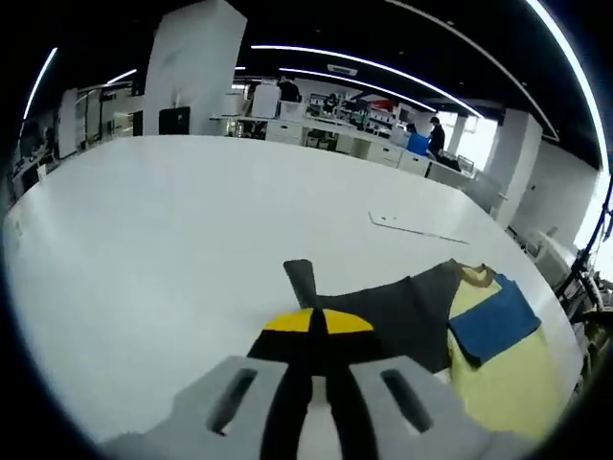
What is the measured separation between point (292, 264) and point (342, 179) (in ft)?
1.588

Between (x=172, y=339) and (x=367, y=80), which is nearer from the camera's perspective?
(x=172, y=339)

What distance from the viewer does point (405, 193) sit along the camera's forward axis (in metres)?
0.626

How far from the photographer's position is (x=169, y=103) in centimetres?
156.5

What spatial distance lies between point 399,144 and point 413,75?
3.092 meters

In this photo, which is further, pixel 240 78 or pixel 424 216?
pixel 240 78

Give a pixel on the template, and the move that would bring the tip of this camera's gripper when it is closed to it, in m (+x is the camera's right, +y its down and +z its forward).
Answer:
(408, 224), offset (0.213, -0.054, 0.303)

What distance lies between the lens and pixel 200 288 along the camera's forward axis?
0.635 feet

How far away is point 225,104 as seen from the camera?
71.79 inches

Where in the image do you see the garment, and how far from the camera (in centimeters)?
[402, 311], 21.8 centimeters

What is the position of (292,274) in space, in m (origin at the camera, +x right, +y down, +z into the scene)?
(-0.018, 0.036, 0.149)

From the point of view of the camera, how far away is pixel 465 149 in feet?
13.899

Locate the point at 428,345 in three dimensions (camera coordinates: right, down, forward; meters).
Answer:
(0.129, 0.137, 0.176)

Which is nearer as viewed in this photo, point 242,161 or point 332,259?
point 332,259

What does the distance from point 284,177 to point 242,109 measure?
204.1 cm

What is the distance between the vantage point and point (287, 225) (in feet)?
1.097

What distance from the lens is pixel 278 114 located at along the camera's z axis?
2.007m

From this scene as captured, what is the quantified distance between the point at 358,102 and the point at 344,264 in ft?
20.256

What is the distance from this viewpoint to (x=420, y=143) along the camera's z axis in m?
2.157
